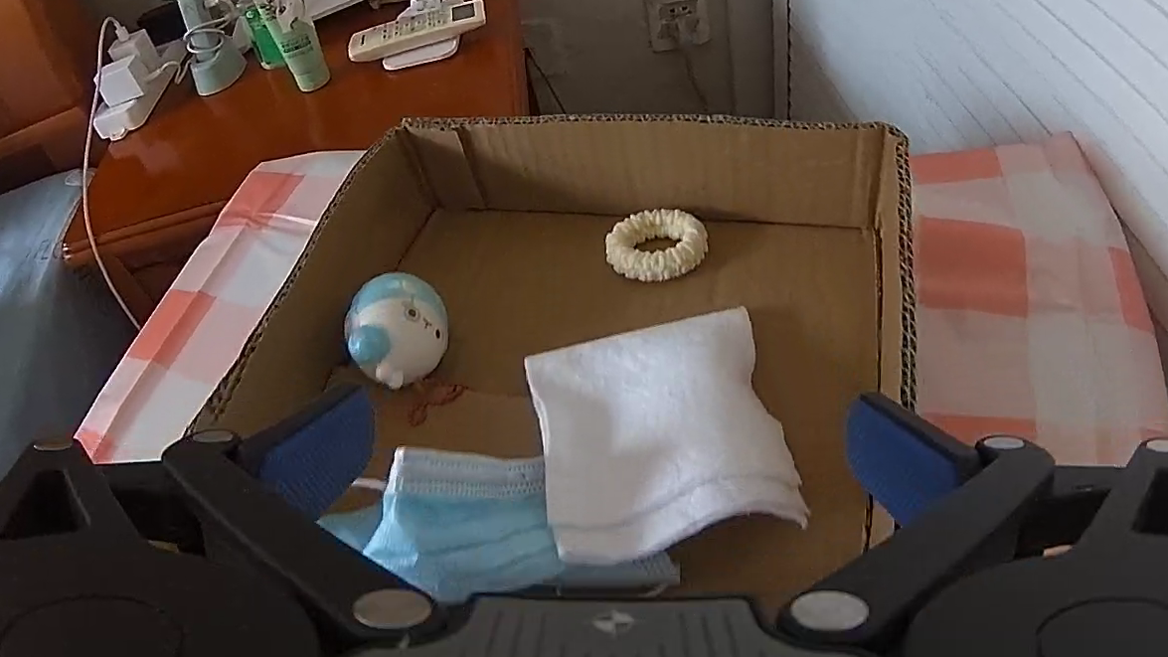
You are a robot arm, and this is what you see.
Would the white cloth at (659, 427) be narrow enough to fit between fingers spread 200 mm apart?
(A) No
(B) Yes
B

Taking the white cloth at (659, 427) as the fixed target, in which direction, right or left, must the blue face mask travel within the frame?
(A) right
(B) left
A

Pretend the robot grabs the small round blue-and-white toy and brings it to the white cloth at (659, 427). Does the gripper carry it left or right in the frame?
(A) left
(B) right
B

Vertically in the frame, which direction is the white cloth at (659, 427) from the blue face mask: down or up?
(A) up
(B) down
A

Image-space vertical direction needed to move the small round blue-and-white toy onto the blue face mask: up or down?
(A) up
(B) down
B

